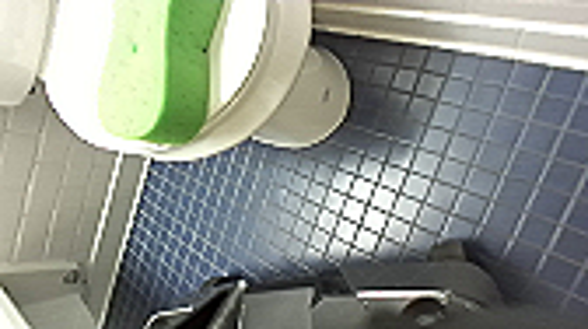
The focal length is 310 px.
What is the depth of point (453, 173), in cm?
62.1
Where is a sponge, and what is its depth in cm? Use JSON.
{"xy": [155, 71], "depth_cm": 30.1}
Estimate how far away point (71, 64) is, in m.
0.497
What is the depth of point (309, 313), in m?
0.517
